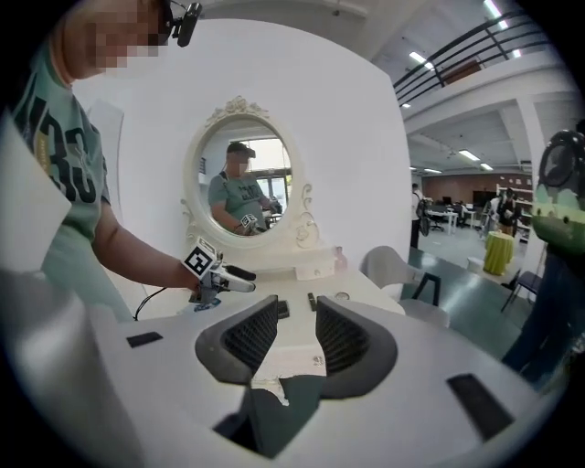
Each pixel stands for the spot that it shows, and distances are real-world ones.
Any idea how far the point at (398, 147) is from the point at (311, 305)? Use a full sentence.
The point at (398, 147) and the point at (311, 305) sit about 102.3 centimeters from each other.
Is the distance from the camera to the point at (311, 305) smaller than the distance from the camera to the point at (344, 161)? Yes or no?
yes
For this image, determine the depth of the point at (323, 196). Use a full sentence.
The estimated depth of the point at (323, 196) from the camera is 64.0 centimeters.
